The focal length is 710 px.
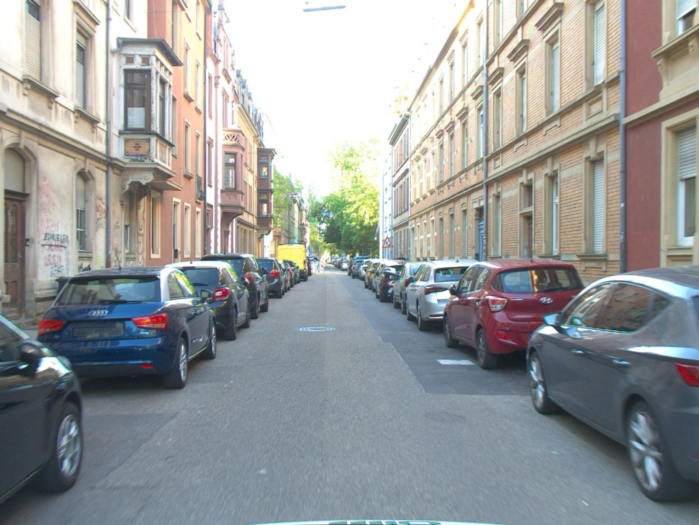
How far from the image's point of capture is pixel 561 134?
18053 mm

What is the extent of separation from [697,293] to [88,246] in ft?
53.7

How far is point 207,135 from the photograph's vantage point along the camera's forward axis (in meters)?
35.9

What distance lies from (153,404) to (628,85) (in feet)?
36.6

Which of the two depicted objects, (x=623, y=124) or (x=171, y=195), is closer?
(x=623, y=124)

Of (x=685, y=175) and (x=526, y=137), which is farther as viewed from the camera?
(x=526, y=137)

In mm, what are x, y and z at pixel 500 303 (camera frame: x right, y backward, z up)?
(2119, -9900, -546)

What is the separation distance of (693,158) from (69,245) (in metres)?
13.3

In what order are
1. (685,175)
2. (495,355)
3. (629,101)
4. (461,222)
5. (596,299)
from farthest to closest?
1. (461,222)
2. (629,101)
3. (685,175)
4. (495,355)
5. (596,299)

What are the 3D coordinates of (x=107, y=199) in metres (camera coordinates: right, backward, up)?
(-6.69, -19.46, 1.65)

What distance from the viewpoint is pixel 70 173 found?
1668cm

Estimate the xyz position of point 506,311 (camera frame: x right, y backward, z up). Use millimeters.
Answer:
(2183, -9836, -650)

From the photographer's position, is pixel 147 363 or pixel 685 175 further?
pixel 685 175

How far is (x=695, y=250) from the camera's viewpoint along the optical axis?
1148 cm

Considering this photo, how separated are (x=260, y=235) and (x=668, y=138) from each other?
51474 mm

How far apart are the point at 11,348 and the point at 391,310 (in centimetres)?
1747

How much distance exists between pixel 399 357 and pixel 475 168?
60.4 feet

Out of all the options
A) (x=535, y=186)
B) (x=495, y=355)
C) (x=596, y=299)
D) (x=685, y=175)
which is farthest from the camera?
(x=535, y=186)

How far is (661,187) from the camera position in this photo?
1269cm

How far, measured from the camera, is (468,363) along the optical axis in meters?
10.3

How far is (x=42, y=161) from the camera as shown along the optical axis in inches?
591

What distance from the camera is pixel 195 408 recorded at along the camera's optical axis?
7124mm

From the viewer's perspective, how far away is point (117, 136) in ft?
66.2
